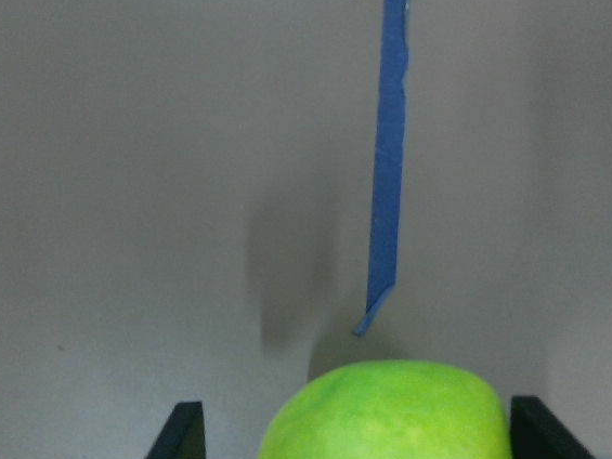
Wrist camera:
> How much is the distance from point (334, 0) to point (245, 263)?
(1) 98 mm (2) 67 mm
1
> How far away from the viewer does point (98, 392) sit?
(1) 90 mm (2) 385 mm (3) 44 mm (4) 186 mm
4
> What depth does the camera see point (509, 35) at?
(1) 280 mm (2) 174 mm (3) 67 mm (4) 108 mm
2
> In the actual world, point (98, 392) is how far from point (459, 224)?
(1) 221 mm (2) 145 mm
2
